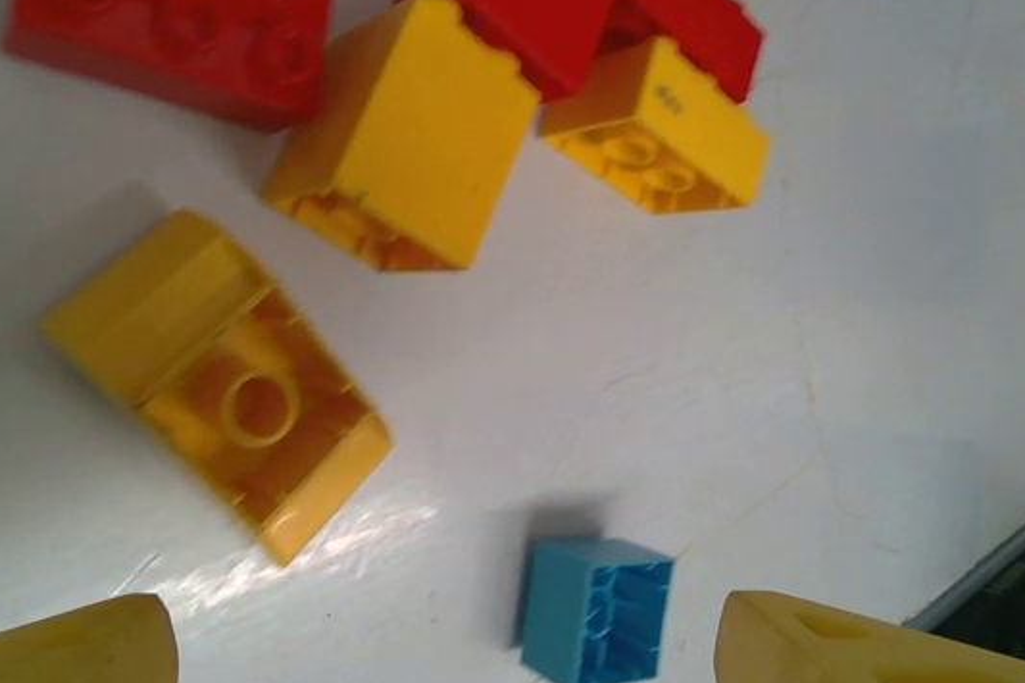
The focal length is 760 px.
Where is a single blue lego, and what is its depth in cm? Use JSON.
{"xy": [595, 612], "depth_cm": 19.3}
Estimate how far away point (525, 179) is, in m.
0.19
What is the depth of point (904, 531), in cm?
32.2
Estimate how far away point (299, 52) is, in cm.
13.0
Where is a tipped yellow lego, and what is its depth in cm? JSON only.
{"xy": [220, 381], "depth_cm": 12.7}
